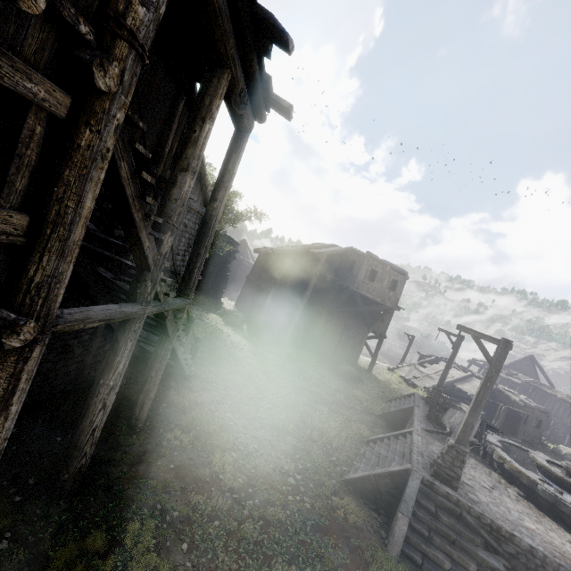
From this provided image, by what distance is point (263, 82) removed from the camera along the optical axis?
632cm

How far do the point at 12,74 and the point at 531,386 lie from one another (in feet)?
157

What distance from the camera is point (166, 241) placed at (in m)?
5.41

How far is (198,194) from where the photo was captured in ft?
37.3

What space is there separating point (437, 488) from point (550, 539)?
3.45 meters

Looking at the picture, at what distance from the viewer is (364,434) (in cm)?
1301

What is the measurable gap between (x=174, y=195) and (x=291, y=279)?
20093mm

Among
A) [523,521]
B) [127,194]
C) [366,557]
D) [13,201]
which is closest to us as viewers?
[13,201]

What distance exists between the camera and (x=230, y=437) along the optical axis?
9117mm

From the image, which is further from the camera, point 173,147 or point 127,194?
point 173,147

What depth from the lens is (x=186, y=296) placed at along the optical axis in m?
7.77

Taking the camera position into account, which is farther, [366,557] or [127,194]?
[366,557]

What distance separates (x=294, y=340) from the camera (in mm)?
26297

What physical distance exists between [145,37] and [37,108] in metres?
1.46

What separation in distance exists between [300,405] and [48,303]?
1227 cm

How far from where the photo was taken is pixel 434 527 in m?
7.64

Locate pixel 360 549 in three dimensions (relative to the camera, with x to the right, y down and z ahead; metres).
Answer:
(1.86, 6.50, 7.04)

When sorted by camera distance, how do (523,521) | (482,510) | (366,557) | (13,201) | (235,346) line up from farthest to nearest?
(235,346) → (523,521) → (482,510) → (366,557) → (13,201)

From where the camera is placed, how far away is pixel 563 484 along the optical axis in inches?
417

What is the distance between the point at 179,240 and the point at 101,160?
8.22 meters

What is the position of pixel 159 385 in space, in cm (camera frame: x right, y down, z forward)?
(-454, 361, 1027)

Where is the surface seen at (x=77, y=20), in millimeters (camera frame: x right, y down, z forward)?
(-1877, -2391, 2572)
